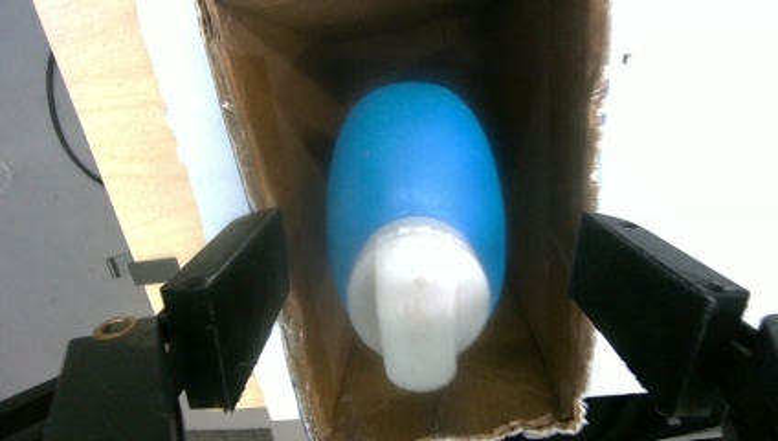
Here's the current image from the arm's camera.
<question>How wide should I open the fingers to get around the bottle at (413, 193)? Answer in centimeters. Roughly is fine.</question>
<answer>roughly 5 cm</answer>
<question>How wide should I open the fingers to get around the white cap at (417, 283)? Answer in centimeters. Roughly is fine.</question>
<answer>roughly 3 cm</answer>
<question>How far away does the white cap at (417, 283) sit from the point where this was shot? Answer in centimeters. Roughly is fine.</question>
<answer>roughly 8 cm</answer>
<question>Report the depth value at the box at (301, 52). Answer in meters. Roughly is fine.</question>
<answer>roughly 0.17 m</answer>
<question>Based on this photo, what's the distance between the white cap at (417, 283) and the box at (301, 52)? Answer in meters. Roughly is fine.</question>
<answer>roughly 0.13 m</answer>
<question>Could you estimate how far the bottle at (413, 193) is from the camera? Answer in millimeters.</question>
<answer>roughly 101 mm</answer>
